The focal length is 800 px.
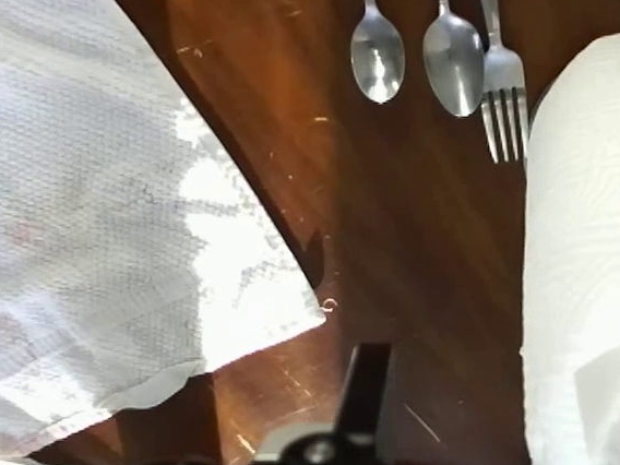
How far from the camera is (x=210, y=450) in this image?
614 mm

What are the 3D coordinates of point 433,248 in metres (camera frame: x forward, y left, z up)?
(0.509, -0.079, -0.010)

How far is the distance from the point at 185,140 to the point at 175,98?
0.082ft

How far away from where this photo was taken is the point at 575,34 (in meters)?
0.438

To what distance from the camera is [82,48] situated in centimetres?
48.1

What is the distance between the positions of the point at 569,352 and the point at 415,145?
0.265 m

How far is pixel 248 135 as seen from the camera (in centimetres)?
49.3

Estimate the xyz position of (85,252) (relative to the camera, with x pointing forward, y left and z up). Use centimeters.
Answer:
(53.9, 13.7, -1.4)

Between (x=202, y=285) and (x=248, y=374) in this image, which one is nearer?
(x=202, y=285)

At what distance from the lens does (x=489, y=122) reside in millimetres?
462

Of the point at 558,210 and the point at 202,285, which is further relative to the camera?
the point at 202,285

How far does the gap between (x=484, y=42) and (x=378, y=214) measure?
12.5 cm

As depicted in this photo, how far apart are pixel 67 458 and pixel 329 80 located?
0.356m

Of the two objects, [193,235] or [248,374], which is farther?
[248,374]

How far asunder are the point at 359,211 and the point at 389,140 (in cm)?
5.1

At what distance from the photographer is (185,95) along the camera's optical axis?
487 millimetres

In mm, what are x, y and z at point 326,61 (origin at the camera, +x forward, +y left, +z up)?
(467, -11, 96)

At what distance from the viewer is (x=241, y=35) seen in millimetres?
468

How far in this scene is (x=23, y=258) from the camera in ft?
1.798

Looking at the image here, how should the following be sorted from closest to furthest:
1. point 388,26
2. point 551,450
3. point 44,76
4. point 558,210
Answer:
1. point 551,450
2. point 558,210
3. point 388,26
4. point 44,76

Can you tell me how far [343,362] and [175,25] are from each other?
0.242 metres

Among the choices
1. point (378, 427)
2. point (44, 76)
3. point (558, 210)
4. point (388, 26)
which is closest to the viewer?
point (378, 427)

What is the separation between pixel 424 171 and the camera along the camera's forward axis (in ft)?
1.598
